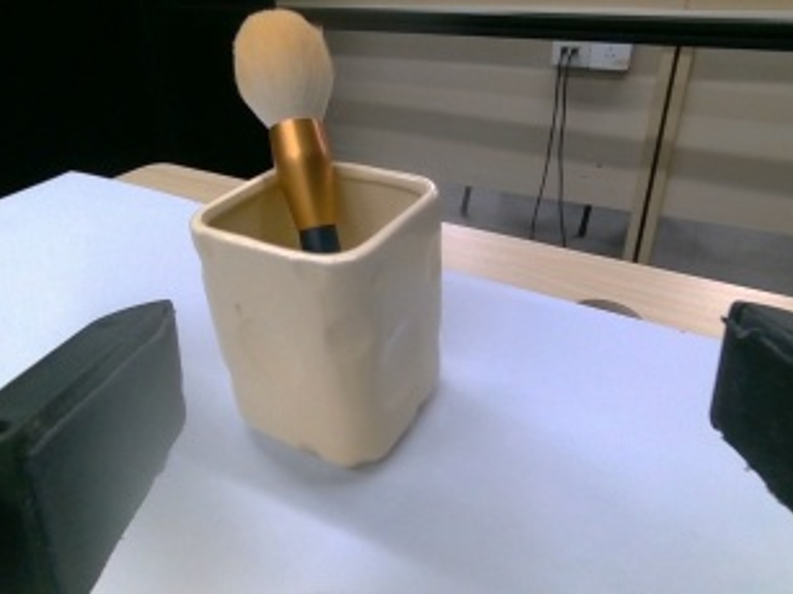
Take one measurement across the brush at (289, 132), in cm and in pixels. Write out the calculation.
True size ≈ 9.1 cm
Opposite edges: (278, 8), (298, 227)
Apparent size = √((298 − 278)² + (227 − 8)²) = 220 px
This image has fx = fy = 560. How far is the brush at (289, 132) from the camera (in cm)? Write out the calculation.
Distance = focal length × true size / apparent size = 560 × 9.1 / 220 = 23.2 cm
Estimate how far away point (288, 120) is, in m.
0.233
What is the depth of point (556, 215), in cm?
169.6
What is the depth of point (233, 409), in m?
0.280
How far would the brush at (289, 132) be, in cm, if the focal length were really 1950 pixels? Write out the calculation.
Distance = focal length × true size / apparent size = 1950 × 9.1 / 220 = 80.7 cm
